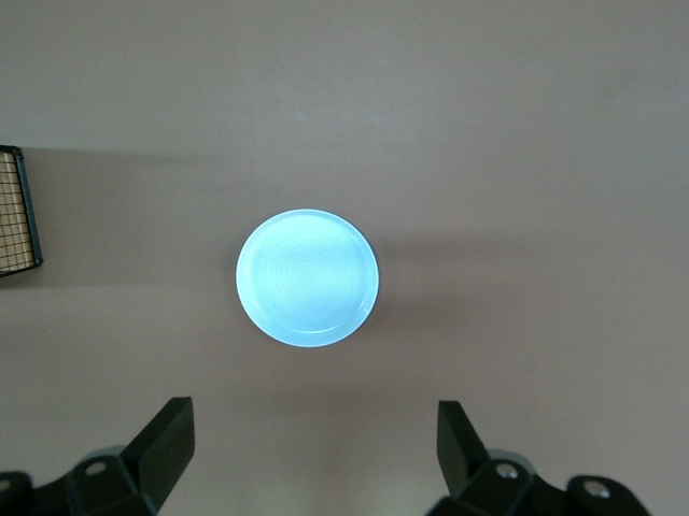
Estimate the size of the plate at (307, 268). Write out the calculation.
Physical size ≈ 18.1 cm
Edges: (257, 228), (356, 327)
Size in pixels = sqrt((356 - 257)^2 + (327 - 228)^2) = 140 px
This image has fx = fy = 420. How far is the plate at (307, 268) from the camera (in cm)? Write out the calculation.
Depth = focal length * physical size / size in pixels = 420 * 18.1 / 140 = 54.3 cm
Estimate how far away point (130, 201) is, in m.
0.540
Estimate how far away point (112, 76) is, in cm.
50.8
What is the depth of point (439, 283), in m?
0.556
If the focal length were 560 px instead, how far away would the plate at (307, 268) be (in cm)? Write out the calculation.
Depth = focal length * physical size / size in pixels = 560 * 18.1 / 140 = 72.4 cm
